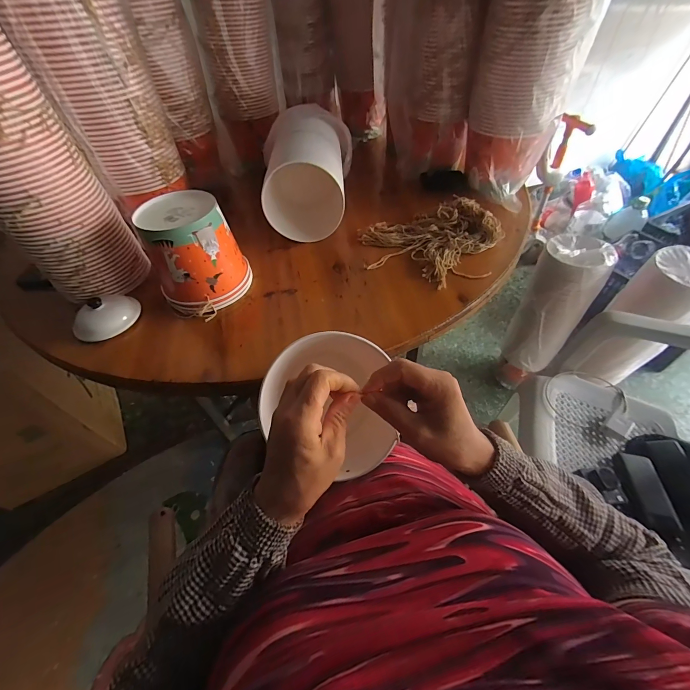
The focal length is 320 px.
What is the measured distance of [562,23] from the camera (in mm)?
535

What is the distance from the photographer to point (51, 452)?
3.368ft

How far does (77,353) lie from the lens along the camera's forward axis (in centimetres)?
53.5

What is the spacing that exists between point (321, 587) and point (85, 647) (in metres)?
1.201

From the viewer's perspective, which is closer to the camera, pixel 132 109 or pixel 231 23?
pixel 132 109

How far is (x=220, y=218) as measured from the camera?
1.760 feet

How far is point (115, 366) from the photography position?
51.3cm

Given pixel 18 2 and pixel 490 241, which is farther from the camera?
pixel 490 241

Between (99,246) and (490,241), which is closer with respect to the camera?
(99,246)

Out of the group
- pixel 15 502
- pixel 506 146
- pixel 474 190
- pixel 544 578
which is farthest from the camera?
pixel 15 502

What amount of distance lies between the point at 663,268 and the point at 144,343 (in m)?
1.218

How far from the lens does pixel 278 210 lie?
649 mm

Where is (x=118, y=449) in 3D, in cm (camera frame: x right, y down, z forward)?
(-85.5, 39.5, 121.8)

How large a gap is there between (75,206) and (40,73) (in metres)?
0.174

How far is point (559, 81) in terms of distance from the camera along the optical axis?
590mm

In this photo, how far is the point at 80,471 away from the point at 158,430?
26.7cm

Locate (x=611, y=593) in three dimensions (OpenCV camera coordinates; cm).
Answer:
(22.0, 20.5, 26.6)

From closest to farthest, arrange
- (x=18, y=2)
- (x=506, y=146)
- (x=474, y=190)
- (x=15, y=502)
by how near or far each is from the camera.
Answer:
(x=18, y=2) < (x=506, y=146) < (x=474, y=190) < (x=15, y=502)

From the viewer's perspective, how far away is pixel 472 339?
145.6cm

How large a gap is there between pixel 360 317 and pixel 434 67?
57.1 cm

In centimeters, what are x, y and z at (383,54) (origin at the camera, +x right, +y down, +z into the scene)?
(9.9, -75.5, 83.8)

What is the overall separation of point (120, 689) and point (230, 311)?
0.470 metres

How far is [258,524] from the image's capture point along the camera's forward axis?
0.798 ft
